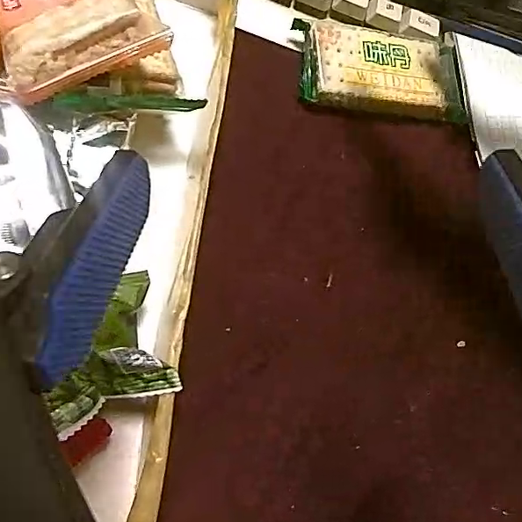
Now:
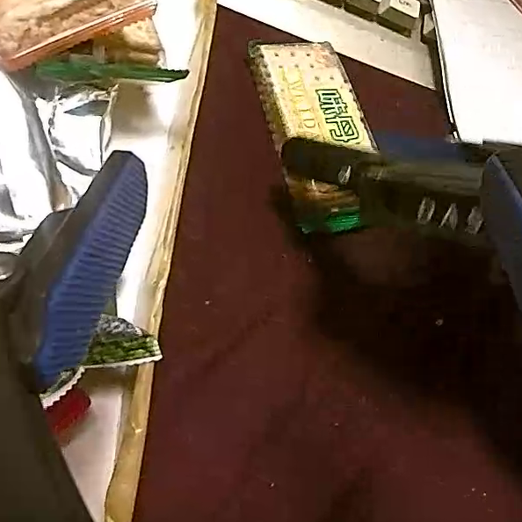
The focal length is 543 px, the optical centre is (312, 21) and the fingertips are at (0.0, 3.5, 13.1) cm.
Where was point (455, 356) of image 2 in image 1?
[477, 379]
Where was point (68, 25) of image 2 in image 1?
[85, 57]
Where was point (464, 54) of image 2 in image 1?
[484, 72]
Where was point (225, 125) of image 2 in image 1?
[244, 153]
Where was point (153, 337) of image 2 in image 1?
[173, 368]
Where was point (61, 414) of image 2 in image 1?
[81, 443]
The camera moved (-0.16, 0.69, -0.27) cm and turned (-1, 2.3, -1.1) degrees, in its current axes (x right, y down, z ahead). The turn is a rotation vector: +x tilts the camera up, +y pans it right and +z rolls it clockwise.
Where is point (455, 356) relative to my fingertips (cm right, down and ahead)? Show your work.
In image 1: (477, 379)
Lens distortion: too large to triangulate
Depth by eye: about 21.7 cm
Right of the camera: about 6.8 cm
Down from the camera: about 16.0 cm
From the fingertips = (right, down, depth) - fingertips = (6.8, 16.0, 21.7) - (0.0, 3.5, 13.1) = (6.8, 12.5, 8.6) cm
Between the fingers? no
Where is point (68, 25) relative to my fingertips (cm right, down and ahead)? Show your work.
In image 1: (85, 57)
Lens distortion: too large to triangulate
Depth by eye: about 18.3 cm
Right of the camera: about -8.8 cm
Down from the camera: about 0.1 cm
From the fingertips = (right, down, depth) - fingertips = (-8.8, 0.1, 18.3) - (0.0, 3.5, 13.1) = (-8.8, -3.4, 5.2) cm
Between the fingers? no
